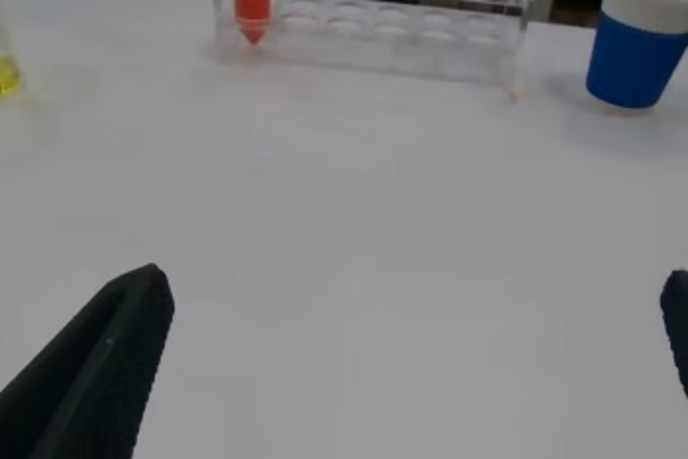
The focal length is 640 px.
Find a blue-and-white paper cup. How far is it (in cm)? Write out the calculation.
Pixel: (655, 8)
Endpoints: (599, 29), (687, 46)
Span in pixels = sqrt((687 - 599)^2 + (46 - 29)^2) = 90 px
Real span: about 6.4 cm
Depth = focal length * real span / span in pixels = 640 * 6.4 / 90 = 45.5 cm
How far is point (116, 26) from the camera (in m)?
0.543
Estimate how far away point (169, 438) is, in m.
0.253
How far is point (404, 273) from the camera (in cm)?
33.9
